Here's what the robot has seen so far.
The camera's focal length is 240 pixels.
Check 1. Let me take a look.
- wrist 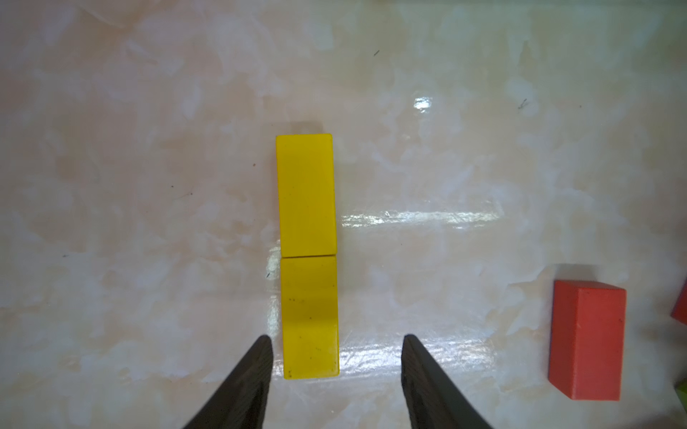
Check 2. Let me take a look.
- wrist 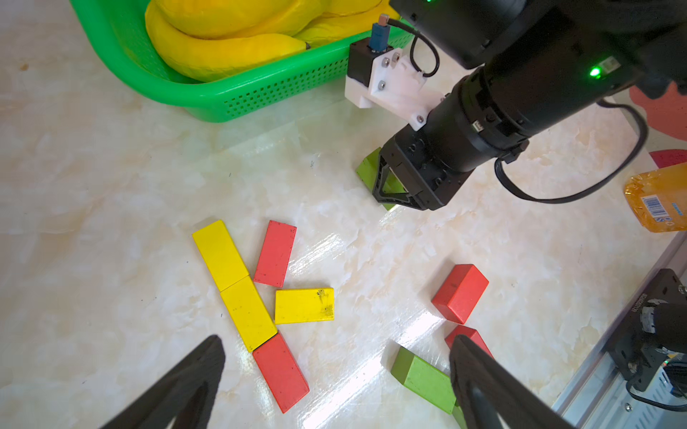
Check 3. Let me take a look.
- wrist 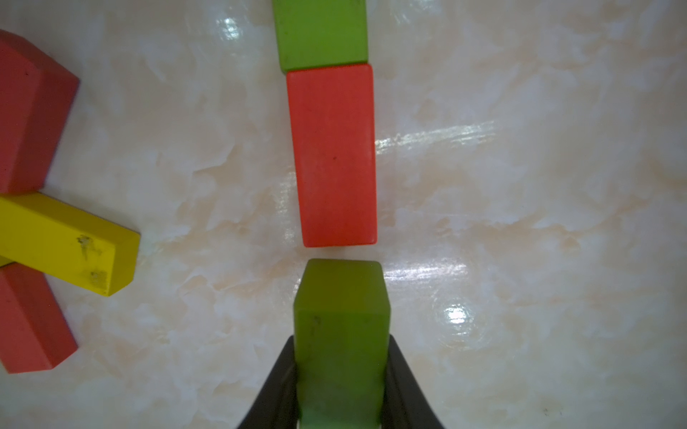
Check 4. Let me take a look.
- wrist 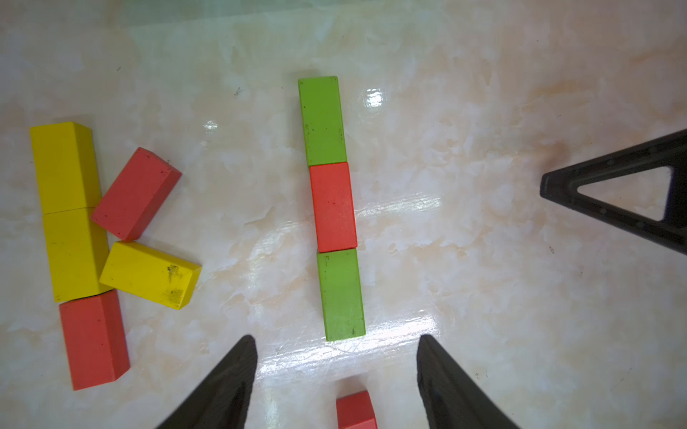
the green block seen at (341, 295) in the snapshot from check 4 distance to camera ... 18 cm.
